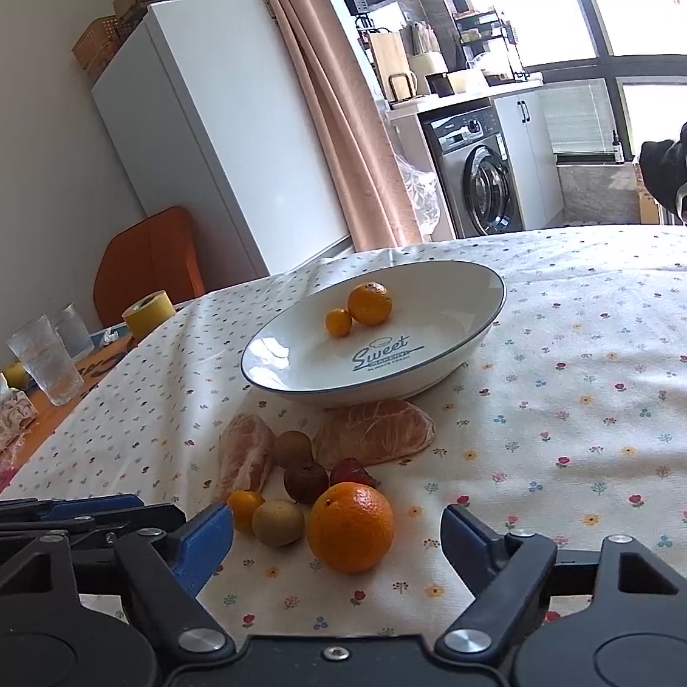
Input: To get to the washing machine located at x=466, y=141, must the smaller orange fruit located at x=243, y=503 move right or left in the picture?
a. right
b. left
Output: a
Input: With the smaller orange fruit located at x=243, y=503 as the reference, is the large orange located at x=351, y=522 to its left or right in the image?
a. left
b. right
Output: b
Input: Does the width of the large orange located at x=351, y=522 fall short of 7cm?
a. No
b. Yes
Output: b
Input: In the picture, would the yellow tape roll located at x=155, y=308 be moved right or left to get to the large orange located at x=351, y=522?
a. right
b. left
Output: a
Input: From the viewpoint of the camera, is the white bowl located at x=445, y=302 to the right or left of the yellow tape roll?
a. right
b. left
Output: a
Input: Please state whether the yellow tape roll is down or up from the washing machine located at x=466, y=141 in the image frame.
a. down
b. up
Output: a
